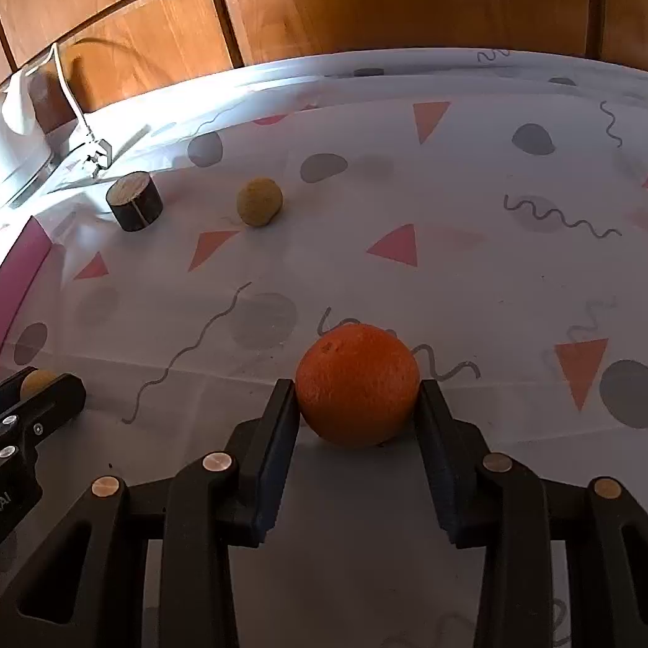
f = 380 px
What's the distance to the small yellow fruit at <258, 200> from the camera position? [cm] 19.7 cm
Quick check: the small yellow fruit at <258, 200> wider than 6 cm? no
